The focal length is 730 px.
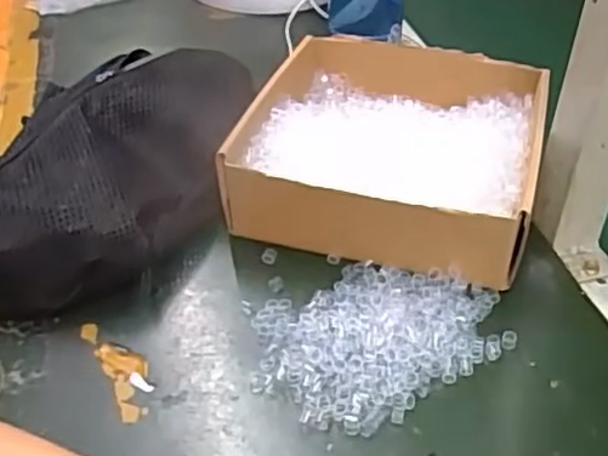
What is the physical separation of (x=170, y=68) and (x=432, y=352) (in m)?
0.311

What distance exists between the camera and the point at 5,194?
0.475 metres

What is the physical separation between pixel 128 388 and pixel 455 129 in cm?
29.3

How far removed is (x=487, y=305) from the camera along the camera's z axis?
0.477 m

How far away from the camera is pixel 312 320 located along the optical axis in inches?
18.14

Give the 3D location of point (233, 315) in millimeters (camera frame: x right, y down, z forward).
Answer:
(-43, 55, 482)

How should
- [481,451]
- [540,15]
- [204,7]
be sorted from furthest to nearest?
1. [540,15]
2. [204,7]
3. [481,451]

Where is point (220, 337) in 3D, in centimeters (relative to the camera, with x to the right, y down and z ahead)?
(-5.0, 6.7, 47.1)

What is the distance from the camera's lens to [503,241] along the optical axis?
0.454 metres

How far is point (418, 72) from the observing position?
0.617 m

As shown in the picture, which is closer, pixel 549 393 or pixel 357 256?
pixel 549 393

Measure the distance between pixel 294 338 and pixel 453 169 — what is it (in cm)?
16.6

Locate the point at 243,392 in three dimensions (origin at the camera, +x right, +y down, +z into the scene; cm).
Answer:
(-3.3, 9.4, 44.0)

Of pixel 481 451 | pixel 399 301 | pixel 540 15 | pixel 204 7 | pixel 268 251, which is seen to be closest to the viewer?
pixel 481 451

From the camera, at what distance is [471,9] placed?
0.944m

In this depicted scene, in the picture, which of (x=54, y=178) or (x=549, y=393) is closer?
(x=549, y=393)

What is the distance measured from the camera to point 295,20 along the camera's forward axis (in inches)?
32.34

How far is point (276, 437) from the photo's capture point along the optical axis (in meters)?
0.418

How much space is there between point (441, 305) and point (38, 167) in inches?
10.68

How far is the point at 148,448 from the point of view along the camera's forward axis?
417mm

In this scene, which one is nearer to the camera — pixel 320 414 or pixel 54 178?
pixel 320 414

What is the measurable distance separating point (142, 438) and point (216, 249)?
0.465 ft

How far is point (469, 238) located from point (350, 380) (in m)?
0.116
